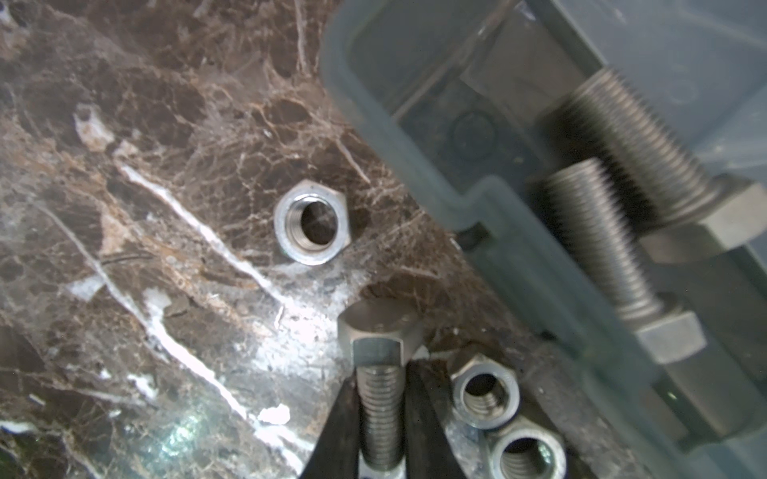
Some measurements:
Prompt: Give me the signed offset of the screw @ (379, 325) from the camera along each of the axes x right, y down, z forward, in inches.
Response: 0.0, 1.0, 3.1

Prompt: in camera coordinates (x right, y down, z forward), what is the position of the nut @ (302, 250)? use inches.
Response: -1.0, 0.2, 3.3

